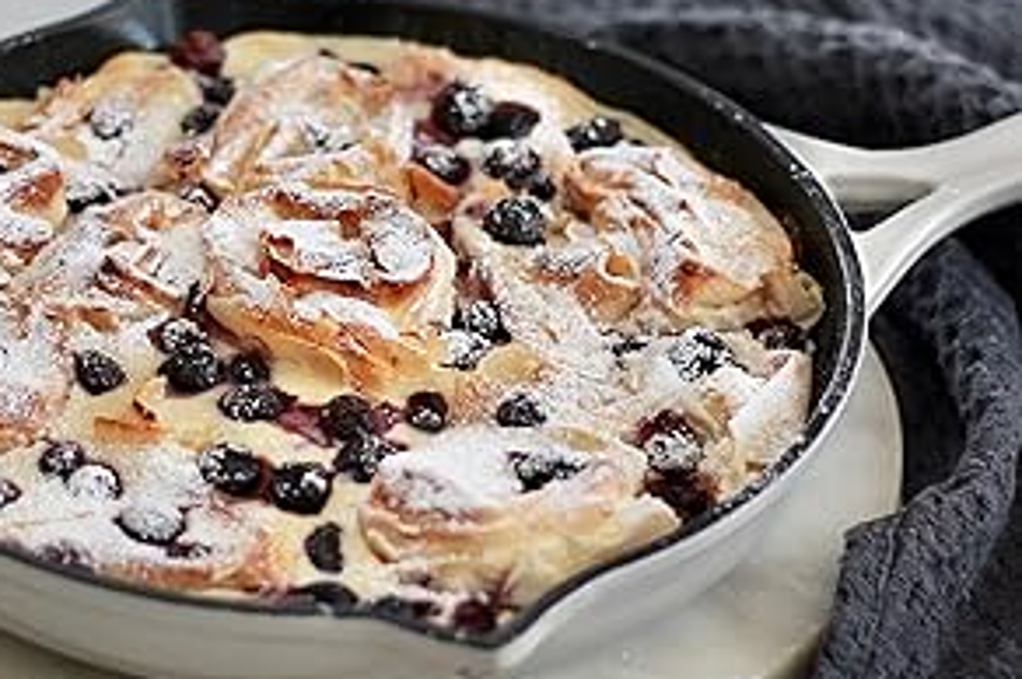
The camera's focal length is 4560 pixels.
narrower than 30 mm, the pastry swirl near (x=330, y=281)? Reply YES or NO. NO.
Camera-to-pastry swirl near (x=330, y=281) range in millimeters? Around 1070 mm.
